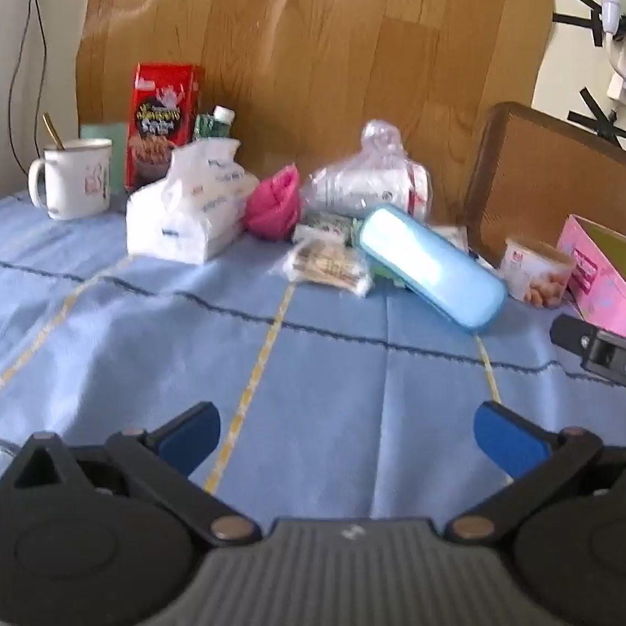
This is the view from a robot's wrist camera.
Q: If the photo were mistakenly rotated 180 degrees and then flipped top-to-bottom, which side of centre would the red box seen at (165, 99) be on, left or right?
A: right
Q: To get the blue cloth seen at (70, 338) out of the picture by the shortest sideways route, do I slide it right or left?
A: left
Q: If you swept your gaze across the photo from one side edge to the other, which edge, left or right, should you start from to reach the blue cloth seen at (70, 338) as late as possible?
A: right
